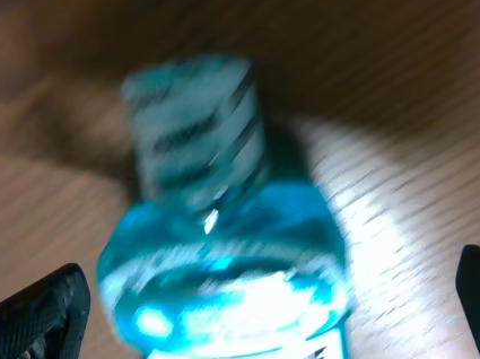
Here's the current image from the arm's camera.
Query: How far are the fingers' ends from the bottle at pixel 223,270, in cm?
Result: About 1.2 cm.
